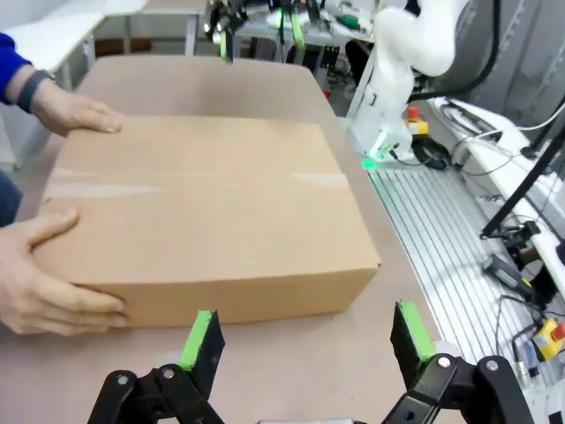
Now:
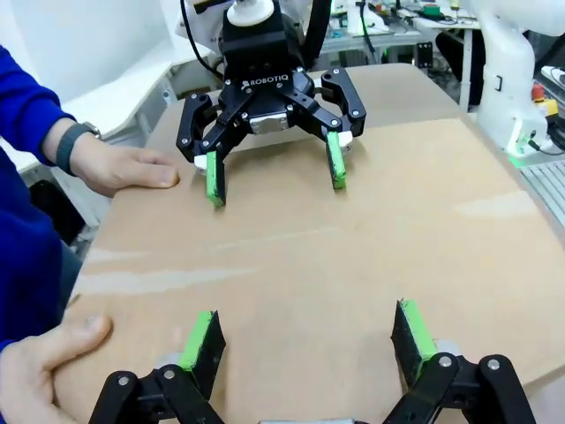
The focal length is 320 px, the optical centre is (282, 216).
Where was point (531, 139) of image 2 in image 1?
[393, 149]
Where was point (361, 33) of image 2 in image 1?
[278, 25]
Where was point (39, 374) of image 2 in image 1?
[25, 246]
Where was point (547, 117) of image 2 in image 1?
[415, 135]
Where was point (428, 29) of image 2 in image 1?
[341, 35]
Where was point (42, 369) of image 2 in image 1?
[27, 243]
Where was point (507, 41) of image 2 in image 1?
[391, 70]
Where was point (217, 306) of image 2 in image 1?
[147, 208]
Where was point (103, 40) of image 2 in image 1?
out of view
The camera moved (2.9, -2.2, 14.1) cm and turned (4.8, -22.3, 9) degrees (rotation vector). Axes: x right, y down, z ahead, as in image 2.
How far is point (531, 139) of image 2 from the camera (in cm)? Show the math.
Same point in image 1: (393, 149)
Lens distortion: too large to triangulate
Depth ≈ 53.2 cm
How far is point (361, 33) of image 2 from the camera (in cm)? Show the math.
Same point in image 1: (278, 25)
Lens distortion: too large to triangulate
Depth ≈ 135.0 cm
